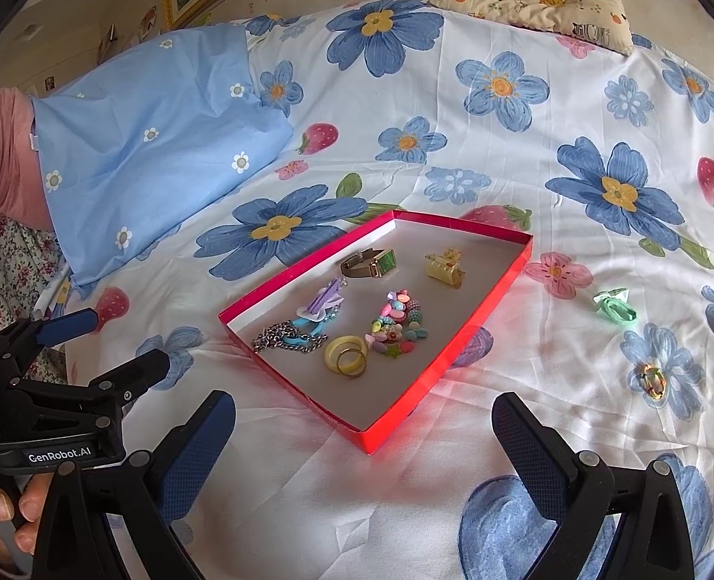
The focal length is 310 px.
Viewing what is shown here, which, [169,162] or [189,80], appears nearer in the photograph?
[169,162]

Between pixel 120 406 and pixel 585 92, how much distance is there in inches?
29.10

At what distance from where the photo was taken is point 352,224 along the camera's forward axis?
446 mm

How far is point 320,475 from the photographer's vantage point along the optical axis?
0.155 meters

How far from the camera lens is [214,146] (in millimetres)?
600

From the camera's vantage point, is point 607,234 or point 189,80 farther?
point 189,80

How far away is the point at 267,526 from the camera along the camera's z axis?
127 mm

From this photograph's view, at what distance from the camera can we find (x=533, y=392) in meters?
0.182

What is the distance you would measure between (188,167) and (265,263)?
0.384m

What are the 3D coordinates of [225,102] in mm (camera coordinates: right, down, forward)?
(-378, -543, 709)

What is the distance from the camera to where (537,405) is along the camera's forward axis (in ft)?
0.564

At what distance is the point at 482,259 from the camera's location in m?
0.328

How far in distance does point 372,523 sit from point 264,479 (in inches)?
2.74

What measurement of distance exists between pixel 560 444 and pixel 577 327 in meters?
0.209

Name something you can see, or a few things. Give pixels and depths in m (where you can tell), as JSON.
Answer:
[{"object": "green bow", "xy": [614, 305], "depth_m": 0.215}, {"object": "small gold ring", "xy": [652, 378]}]

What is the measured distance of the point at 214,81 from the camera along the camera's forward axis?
66.1 centimetres

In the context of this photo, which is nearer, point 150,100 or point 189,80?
point 150,100

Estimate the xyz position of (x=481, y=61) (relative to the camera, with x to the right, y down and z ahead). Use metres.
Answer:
(0.236, -0.444, 0.434)
